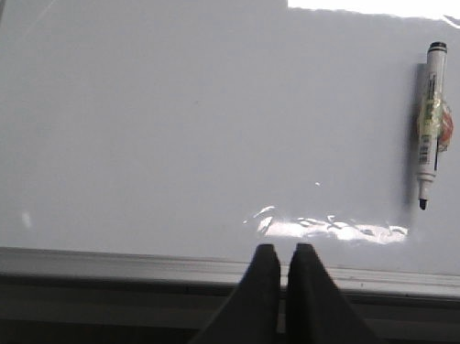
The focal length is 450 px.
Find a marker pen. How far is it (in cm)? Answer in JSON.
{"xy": [431, 107], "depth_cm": 34.8}
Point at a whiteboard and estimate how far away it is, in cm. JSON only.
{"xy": [182, 113], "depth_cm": 35.0}
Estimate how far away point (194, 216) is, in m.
0.333
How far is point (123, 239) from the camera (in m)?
0.325
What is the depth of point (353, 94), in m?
0.369
